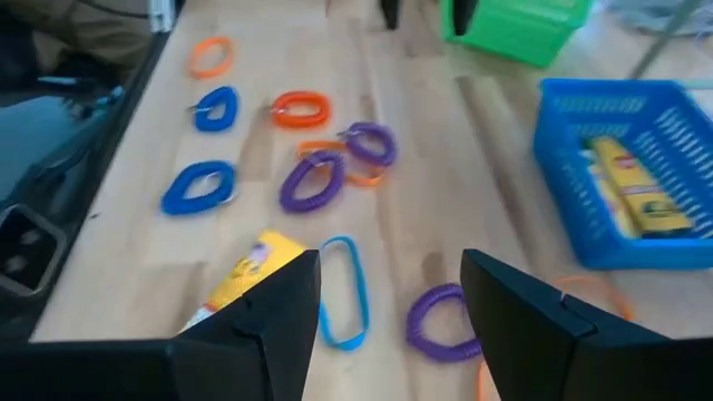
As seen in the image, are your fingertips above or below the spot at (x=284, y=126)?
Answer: The fingertips appear below the spot at (x=284, y=126) in the image.
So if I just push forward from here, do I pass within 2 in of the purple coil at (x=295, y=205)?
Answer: No.
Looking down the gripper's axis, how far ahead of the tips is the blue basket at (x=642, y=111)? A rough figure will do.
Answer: About 21 cm, forward only.
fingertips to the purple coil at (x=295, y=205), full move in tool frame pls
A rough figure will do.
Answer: It's 6 cm left, 4 cm down and 15 cm forward in the gripper's frame.
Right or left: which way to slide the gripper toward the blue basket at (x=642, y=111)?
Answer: Right!
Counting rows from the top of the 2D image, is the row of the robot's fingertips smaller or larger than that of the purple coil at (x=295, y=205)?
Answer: The row number is larger for the robot's fingertips.
